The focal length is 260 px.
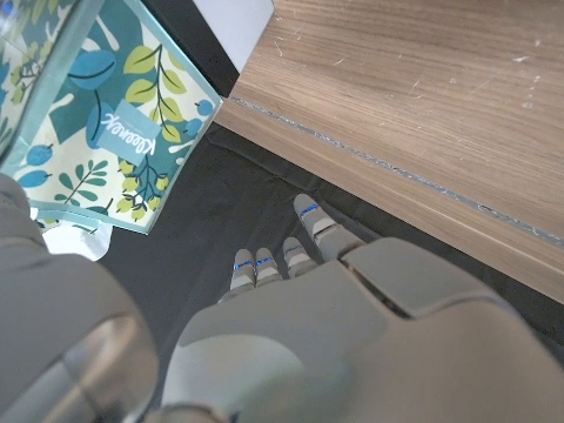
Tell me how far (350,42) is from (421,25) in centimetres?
5.7

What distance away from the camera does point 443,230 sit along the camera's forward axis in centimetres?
51.9

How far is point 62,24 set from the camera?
0.409 feet

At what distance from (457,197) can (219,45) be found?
33.5 centimetres

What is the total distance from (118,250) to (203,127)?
0.844 m

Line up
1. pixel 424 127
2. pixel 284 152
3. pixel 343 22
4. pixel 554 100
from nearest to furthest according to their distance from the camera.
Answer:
1. pixel 554 100
2. pixel 343 22
3. pixel 424 127
4. pixel 284 152

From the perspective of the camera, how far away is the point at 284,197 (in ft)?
2.383

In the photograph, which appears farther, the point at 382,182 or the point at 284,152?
the point at 284,152

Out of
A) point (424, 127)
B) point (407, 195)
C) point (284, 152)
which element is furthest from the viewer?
point (284, 152)

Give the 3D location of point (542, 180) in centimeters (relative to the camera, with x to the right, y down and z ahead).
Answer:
(21.7, -2.4, 24.2)

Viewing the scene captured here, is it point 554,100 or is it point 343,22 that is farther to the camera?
point 343,22

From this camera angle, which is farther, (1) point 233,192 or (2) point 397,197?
(1) point 233,192

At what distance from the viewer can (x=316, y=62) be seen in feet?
0.869

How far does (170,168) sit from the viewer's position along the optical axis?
0.208m

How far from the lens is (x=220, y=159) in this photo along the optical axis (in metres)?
0.816

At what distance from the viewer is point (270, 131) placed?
571 millimetres

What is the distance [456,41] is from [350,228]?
1.678ft

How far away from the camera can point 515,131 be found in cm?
20.8

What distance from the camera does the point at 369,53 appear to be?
0.710ft

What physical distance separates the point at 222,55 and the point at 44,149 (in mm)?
135

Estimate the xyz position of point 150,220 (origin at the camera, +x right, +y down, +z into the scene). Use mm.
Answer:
(-114, 7, 218)

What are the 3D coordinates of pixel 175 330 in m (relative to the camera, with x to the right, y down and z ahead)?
(-0.314, 0.322, 0.743)

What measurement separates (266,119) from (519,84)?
40.1 cm
